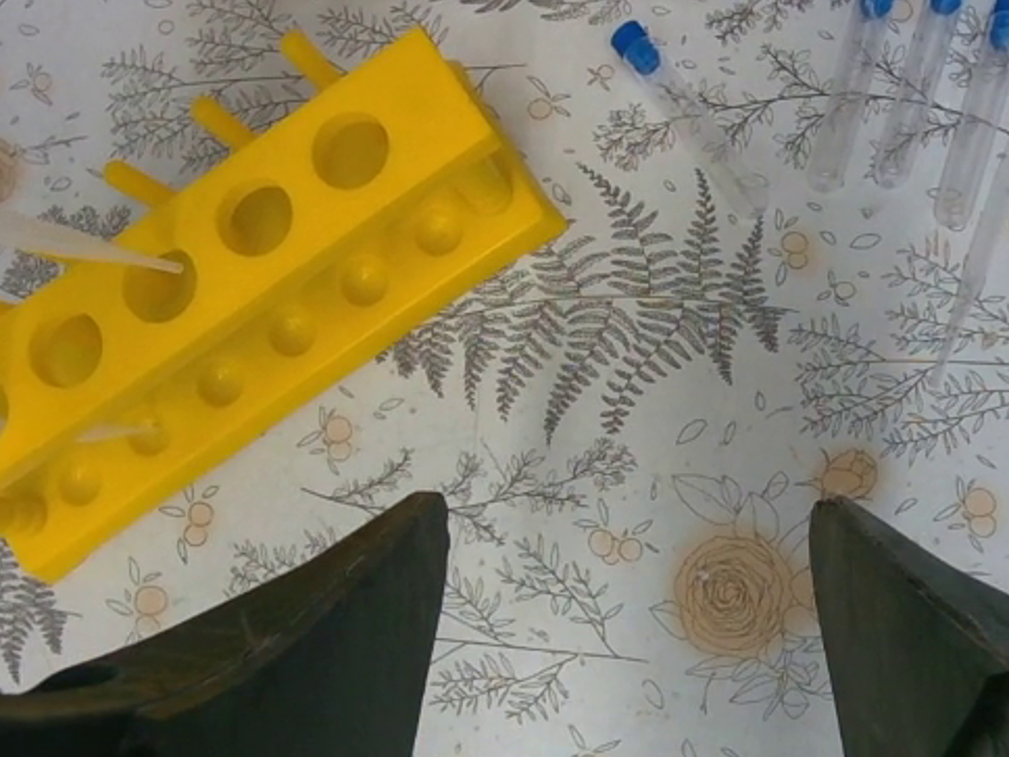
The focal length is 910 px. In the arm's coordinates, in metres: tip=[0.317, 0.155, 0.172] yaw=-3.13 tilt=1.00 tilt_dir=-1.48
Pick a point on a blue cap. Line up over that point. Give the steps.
Blue cap: pixel (632, 42)
Where the gripper would land: (688, 516)
Error right in the picture ≈ -0.017 m
Error up in the picture ≈ 0.167 m
Picture right, in the arm's axes = (cos(yaw), sin(yaw)) = (cos(-3.13), sin(-3.13)) = (-1.000, -0.012)
Picture up, in the arm's axes = (-sin(yaw), cos(yaw)) = (0.012, -1.000)
Move = error right × picture right + error up × picture up = -0.017 × (-1.000, -0.012) + 0.167 × (0.012, -1.000) = (0.019, -0.167) m
Target = tip + move = (0.317, 0.155) + (0.019, -0.167) = (0.336, -0.012) m
Length of the move = √(0.019² + (-0.167)²) = 0.168 m
Lined up before moving (within 0.02 m)? 0.168 ≥ 0.02, so no
